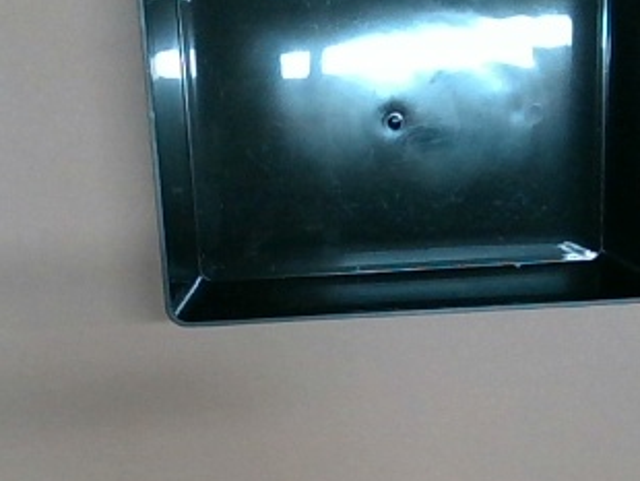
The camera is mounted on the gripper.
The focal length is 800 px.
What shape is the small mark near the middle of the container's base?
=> Small and round
What's the range from the camera to the surface at x=106, y=436? Answer in m. Format: JSON
=> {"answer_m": 0.620}
how far between the surface at x=106, y=436 and the box at x=426, y=166
Answer in m. Format: JSON
=> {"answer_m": 0.326}
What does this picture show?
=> A shiny black plastic tray, partly out of frame, sits on a plain beige-grey surface with bright light reflecting off its base.
What's the camera's distance to the box at x=426, y=166? Answer in m. Format: JSON
=> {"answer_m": 0.600}
the surface at x=257, y=120 further than 0.9 meters from cam
Format: JSON
=> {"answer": false}
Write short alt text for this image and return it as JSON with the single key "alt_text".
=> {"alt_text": "Glossy black plastic tray on a plain beige-grey surface, with bright reflections inside"}
